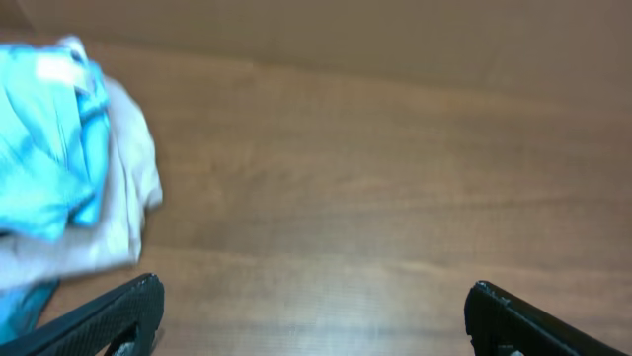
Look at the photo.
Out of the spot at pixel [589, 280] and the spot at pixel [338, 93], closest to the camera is the spot at pixel [589, 280].
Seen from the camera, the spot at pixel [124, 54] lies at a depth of 0.533 m.
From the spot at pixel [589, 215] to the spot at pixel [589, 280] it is 0.115 m.
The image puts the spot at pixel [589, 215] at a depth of 0.453 m.
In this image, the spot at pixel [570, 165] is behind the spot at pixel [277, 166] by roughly 0.087 m.
